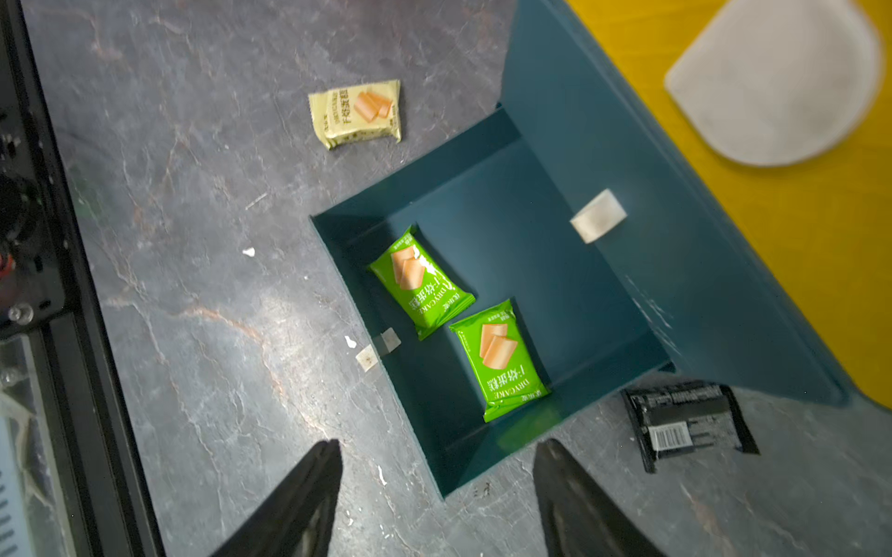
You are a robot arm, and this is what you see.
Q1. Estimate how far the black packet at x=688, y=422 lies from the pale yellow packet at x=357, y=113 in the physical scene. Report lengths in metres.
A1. 0.34 metres

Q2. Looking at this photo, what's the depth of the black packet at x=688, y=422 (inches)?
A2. 9 inches

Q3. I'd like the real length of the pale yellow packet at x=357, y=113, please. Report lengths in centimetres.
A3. 8 centimetres

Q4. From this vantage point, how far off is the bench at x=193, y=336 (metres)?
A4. 0.26 metres

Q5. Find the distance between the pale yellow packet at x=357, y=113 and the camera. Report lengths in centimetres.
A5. 27 centimetres

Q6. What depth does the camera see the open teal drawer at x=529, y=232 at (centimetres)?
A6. 26 centimetres

